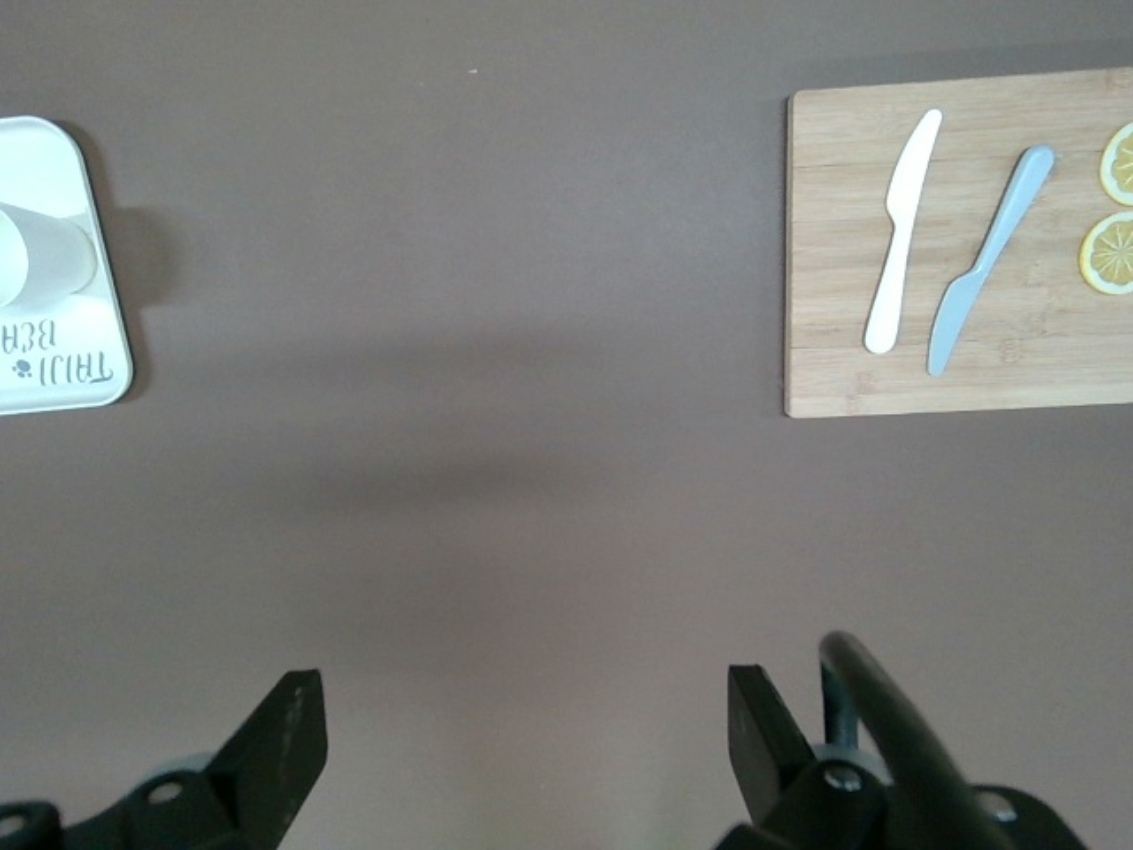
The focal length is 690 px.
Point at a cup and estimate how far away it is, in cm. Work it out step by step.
Pixel: (45, 248)
Edge pixels: (47, 216), (47, 300)
Size in pixels = 300 - 216 = 84 px
True size ≈ 5.9 cm
Distance from the camera = focal length × true size / size in pixels = 690 × 5.9 / 84 = 48.5 cm
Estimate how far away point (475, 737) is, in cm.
62.7
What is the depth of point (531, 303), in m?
0.54
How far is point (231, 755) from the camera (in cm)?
11.5
